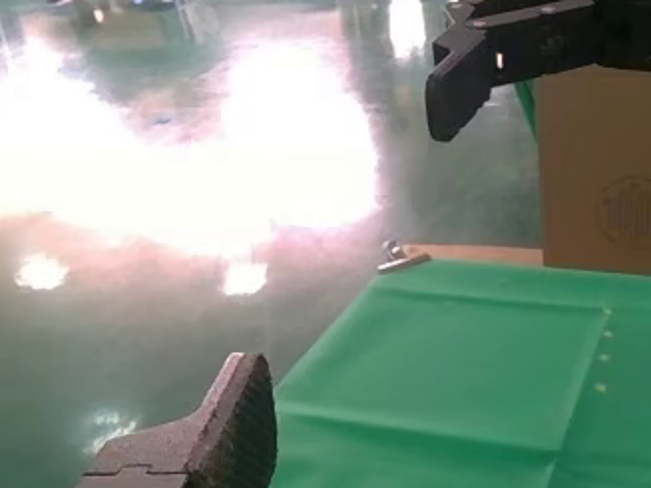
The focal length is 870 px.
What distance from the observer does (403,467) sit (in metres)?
0.861

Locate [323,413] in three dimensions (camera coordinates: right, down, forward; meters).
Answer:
(-0.001, 0.185, 0.948)

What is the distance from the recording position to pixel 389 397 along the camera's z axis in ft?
3.168

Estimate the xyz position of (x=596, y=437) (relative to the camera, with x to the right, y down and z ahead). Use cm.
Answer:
(28.1, 20.1, 86.1)

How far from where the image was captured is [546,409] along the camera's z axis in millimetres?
918

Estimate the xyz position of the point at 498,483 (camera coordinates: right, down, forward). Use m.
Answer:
(0.169, 0.234, 0.821)

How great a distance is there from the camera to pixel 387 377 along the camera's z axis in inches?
39.24

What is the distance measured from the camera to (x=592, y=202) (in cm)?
201.0

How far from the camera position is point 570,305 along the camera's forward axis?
3.574 feet

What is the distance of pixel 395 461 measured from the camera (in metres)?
0.870

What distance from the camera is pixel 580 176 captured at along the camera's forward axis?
1.991 meters

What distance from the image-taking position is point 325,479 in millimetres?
858
